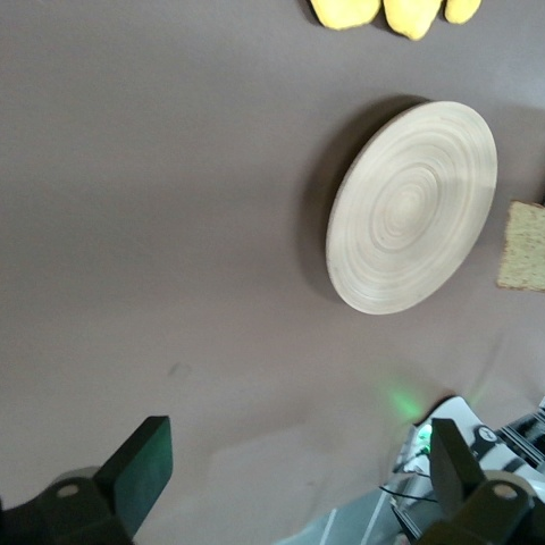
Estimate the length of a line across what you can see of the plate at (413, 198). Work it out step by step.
Real size ≈ 29.2 cm
Edges: (359, 310), (462, 104)
Apparent size = √((462 − 359)² + (310 − 104)²) = 230 px
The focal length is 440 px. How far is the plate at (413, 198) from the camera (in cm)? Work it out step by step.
Distance = focal length × real size / apparent size = 440 × 29.2 / 230 = 55.9 cm
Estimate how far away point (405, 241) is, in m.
0.637
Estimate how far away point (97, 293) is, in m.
0.431
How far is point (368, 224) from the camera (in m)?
0.577
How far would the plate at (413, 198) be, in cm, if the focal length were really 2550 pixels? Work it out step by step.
Distance = focal length × real size / apparent size = 2550 × 29.2 / 230 = 323.7 cm
